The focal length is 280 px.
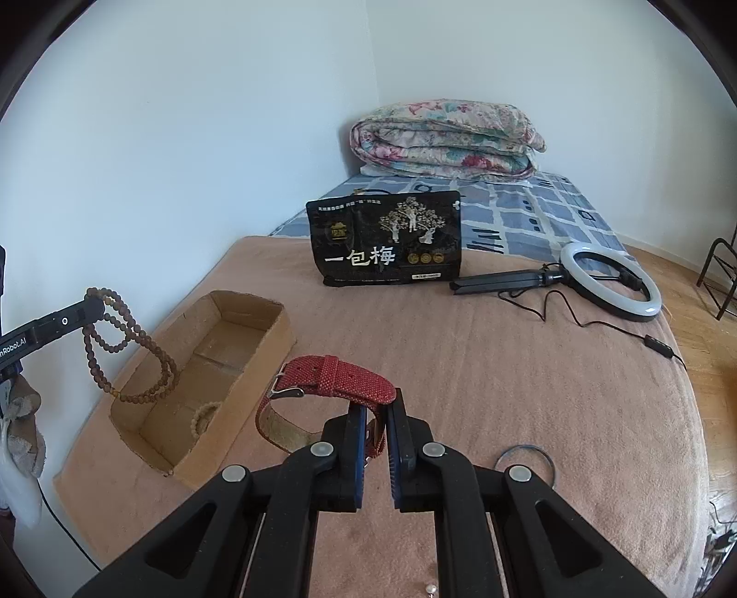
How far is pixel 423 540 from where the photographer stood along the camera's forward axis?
0.623ft

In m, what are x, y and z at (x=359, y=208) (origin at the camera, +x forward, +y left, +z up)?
(0.404, 0.017, 0.167)

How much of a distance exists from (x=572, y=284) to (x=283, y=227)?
722mm

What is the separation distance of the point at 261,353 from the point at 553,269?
0.49 metres

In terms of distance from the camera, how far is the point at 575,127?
2.948 ft

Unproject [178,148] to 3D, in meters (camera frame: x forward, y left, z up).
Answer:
(0.406, 0.398, 0.354)

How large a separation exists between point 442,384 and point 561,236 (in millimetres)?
569

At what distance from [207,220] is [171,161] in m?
0.17

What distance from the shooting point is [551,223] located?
64.4cm

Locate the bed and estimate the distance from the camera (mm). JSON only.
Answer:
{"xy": [507, 368], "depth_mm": 316}

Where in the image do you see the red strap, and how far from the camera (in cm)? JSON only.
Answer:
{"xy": [341, 375], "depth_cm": 10.7}

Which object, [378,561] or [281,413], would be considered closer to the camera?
[378,561]

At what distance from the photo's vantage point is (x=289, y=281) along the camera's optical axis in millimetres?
508

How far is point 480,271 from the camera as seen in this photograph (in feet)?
1.52

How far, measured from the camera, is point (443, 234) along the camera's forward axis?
0.41 meters

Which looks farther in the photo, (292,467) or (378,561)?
(378,561)

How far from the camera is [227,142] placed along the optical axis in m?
0.52

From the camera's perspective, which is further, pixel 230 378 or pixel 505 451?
pixel 230 378

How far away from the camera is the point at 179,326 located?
359 millimetres
